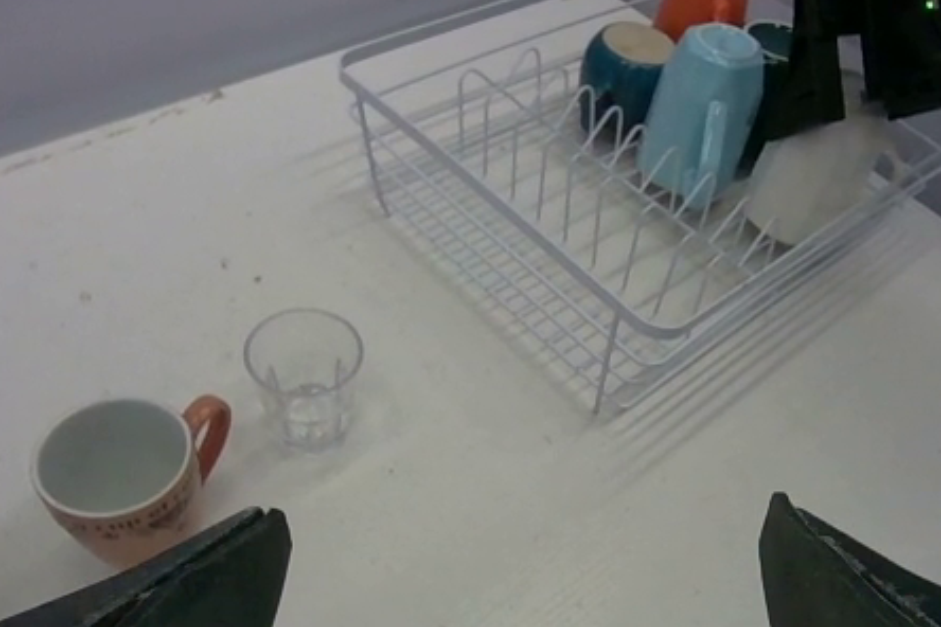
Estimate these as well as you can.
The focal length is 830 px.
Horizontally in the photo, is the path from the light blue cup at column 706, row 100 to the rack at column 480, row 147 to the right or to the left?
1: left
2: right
1
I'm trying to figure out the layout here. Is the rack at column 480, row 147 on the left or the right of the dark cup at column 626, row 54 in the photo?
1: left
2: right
1
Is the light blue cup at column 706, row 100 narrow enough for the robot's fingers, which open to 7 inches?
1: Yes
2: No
1
